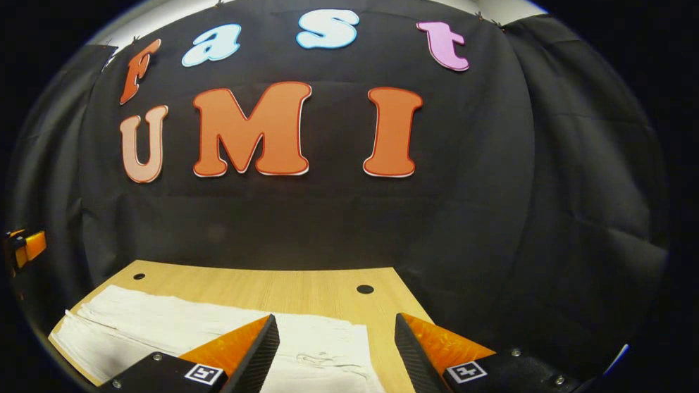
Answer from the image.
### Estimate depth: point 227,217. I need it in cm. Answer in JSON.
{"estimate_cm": 56.5}

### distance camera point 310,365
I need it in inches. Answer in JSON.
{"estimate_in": 11.6}

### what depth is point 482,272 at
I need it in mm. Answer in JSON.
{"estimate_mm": 720}

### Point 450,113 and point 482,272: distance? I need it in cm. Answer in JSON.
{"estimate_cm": 65.2}

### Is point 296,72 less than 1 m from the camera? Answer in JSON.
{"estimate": true}

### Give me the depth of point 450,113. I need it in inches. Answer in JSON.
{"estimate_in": 21.9}

